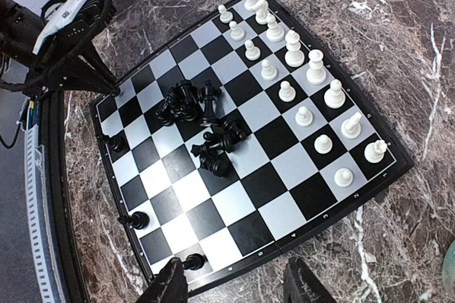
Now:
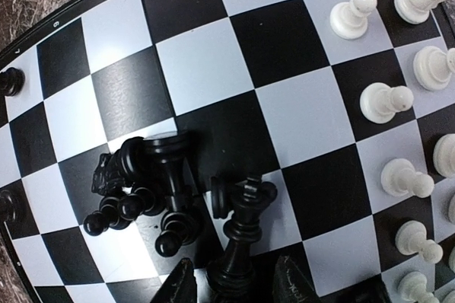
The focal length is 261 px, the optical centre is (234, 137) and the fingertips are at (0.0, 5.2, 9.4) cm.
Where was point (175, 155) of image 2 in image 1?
[185, 85]
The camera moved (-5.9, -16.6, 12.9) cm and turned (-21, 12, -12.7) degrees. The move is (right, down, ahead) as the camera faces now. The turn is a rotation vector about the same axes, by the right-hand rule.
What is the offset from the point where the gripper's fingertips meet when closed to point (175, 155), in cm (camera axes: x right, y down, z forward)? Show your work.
In image 1: (185, 85)
Lens distortion: small
Corrected for the turn = (185, 85) rotated by (21, -12, 12.7) degrees = (139, -55)
Disparity in y = -55 - 155 = -210 px
Pixels from centre = -55 - 137 = -192 px
Depth = (focal length * move down - pixels from centre * move ahead) / disparity = (261 * (-16.6) - (-192) * 12.9) / (-210) = (-4332.6 - (-2476.8)) / (-210) = -1855.8 / (-210) = 8.8 cm
Right of the camera = (x - centre x) * depth / focal length = (175 - 234) * 8.8 / 261 = -2.0 cm
Down from the camera = (y - centre y) * depth / focal length = (155 - 137) * 8.8 / 261 = 0.6 cm
From the fingertips = (right, down, depth) - fingertips = (-2.0, 0.6, 8.8) - (0.0, 5.2, 9.4) = (-2.0, -4.6, -0.6) cm
Between the fingers? no
